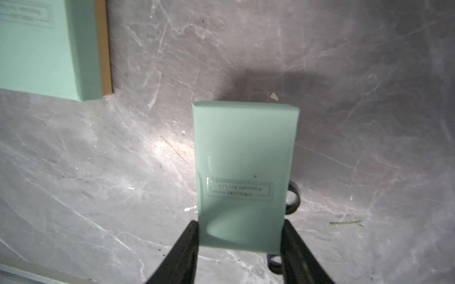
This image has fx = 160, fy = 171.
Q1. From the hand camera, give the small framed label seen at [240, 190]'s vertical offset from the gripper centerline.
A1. 2.8 cm up

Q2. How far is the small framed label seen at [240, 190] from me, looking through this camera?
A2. 8.4 cm

